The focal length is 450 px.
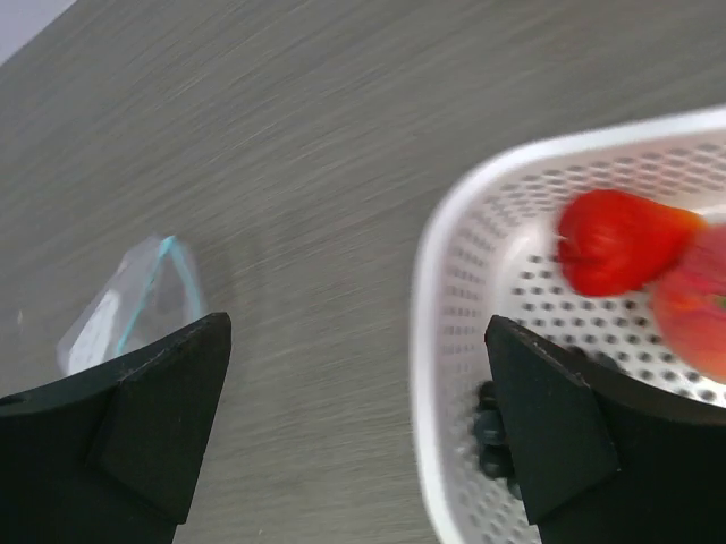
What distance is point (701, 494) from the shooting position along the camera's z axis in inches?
2.28

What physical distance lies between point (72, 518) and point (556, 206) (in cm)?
26.7

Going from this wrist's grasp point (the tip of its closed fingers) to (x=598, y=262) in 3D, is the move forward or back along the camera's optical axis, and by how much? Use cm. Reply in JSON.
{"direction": "forward", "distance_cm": 8.8}

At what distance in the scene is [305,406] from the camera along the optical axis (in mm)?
363

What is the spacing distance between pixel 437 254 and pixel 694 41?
0.710 feet

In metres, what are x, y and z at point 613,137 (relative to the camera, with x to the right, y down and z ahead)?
(0.118, -0.064, 0.209)

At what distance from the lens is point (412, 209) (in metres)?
0.340

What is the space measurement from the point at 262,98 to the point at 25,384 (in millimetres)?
436

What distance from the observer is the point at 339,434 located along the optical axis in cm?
34.9

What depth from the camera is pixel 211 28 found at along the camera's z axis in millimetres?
442

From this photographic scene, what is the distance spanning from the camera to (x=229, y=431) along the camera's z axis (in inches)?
15.45

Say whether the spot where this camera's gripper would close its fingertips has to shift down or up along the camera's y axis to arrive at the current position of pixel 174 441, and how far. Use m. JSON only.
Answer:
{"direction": "down", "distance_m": 0.023}

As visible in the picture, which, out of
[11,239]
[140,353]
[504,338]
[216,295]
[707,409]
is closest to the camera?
[707,409]

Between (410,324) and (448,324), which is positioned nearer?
(448,324)

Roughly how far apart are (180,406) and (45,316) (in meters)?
0.518

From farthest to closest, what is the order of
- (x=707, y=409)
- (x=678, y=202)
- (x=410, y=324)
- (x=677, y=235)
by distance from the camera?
(x=410, y=324), (x=678, y=202), (x=677, y=235), (x=707, y=409)

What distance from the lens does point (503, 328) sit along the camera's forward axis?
0.132 metres

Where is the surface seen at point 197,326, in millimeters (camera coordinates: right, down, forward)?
(-47, 16, 125)

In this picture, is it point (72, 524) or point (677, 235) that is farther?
point (677, 235)

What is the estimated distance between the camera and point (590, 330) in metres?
0.279

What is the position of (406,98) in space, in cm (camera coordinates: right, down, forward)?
(3.3, -13.7, 34.9)

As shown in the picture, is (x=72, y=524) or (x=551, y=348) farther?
(x=551, y=348)

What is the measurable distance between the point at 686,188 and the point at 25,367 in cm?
66.2

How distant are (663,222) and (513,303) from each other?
0.100 m

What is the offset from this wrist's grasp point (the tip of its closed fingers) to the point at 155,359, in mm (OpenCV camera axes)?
(-44, 2, -50)

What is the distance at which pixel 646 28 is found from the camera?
28.5 centimetres

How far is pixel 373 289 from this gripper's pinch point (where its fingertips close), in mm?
198
